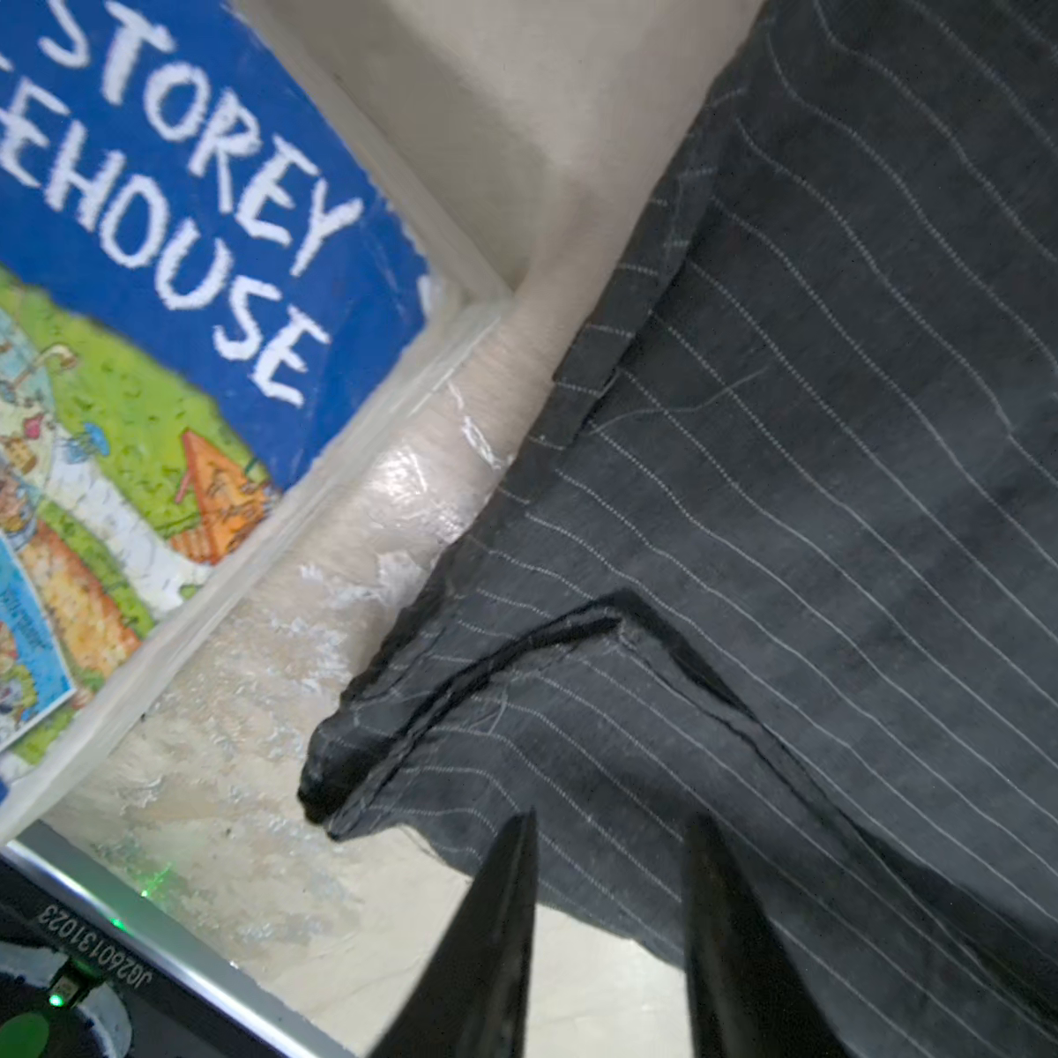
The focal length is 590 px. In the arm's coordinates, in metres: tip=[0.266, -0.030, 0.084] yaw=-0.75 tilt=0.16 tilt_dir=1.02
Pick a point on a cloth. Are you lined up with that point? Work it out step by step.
Cloth: at (968, 560)
Where the gripper would land: (612, 632)
Error right in the picture ≈ 0.088 m
Error up in the picture ≈ 0.023 m
Picture right, in the arm's axes = (cos(yaw), sin(yaw)) = (cos(-0.75), sin(-0.75)) = (0.732, -0.682)
Picture up, in the arm's axes = (-sin(yaw), cos(yaw)) = (0.682, 0.732)
Move = error right · picture right + error up · picture up = 0.088 · (0.732, -0.682) + 0.023 · (0.682, 0.732) = (0.080, -0.043) m
Goal = tip + move = (0.266, -0.030) + (0.080, -0.043) = (0.346, -0.073) m
Distance to move = √(0.080² + (-0.043)²) = 0.091 m
Lined up (within 0.02 m)? 0.091 ≥ 0.02, so no
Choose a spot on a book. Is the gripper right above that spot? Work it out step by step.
Book: at (139, 288)
Where the gripper would land: (612, 632)
Error right in the picture ≈ -0.090 m
Error up in the picture ≈ 0.080 m
Picture right, in the arm's axes = (cos(yaw), sin(yaw)) = (cos(-0.75), sin(-0.75)) = (0.732, -0.682)
Picture up, in the arm's axes = (-sin(yaw), cos(yaw)) = (0.682, 0.732)
Move = error right · picture right + error up · picture up = -0.090 · (0.732, -0.682) + 0.080 · (0.682, 0.732) = (-0.011, 0.120) m
Goal = tip + move = (0.266, -0.030) + (-0.011, 0.120) = (0.255, 0.090) m
Distance to move = √((-0.011)² + 0.120²) = 0.121 m
Lined up (within 0.02 m)? 0.121 ≥ 0.02, so no
